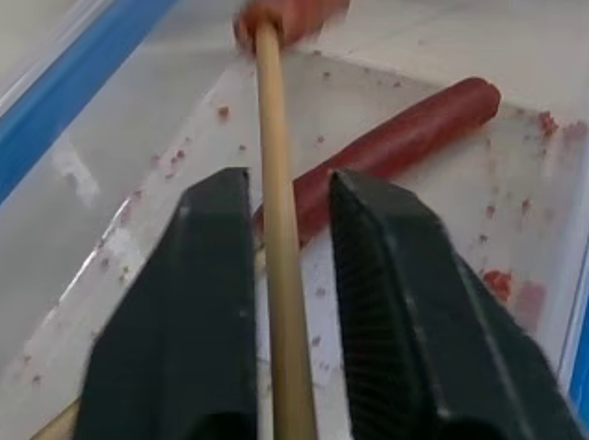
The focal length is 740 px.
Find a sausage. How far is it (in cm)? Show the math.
Pixel: (456, 110)
Edges: (374, 129), (402, 171)
Size in pixels = √((402 − 374)² + (171 − 129)²) = 50 px
Real size ≈ 1.5 cm
Distance = focal length × real size ÷ size in pixels = 740 × 1.5 ÷ 50 = 22.2 cm
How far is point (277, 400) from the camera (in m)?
0.086
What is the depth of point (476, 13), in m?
0.272
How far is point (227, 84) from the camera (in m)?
0.262
